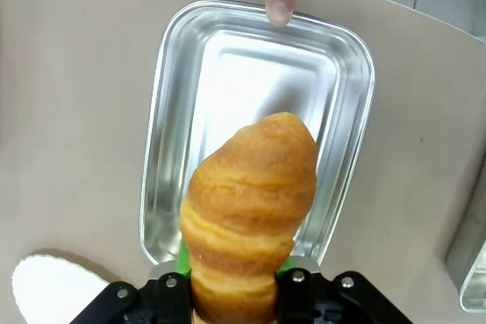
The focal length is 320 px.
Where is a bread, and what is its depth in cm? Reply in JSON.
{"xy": [246, 202], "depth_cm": 9.8}
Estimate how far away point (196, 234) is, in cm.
10.6
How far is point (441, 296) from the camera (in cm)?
24.7
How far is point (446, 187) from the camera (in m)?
0.220
